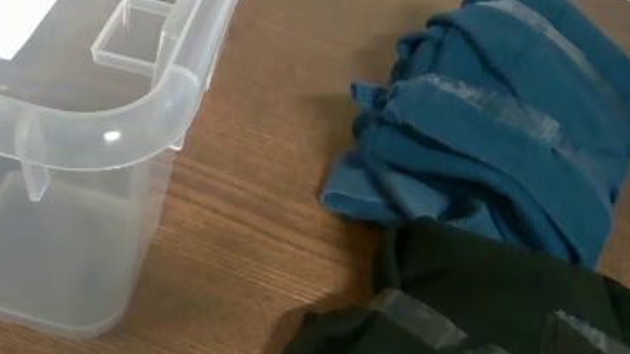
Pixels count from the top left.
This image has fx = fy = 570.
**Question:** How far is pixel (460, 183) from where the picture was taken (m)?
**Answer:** 0.281 meters, roughly.

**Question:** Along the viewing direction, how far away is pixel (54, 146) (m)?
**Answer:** Estimated at 0.120 meters.

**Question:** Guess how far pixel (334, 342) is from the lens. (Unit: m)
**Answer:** I'd estimate 0.230 meters.

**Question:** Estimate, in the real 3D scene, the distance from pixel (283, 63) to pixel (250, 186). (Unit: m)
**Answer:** It's about 0.115 meters.

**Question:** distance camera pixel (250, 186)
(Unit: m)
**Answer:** Around 0.297 meters.

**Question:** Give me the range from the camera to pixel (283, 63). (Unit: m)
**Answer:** Its depth is about 0.378 meters.

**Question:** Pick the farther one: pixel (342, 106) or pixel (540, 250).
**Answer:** My answer is pixel (342, 106).

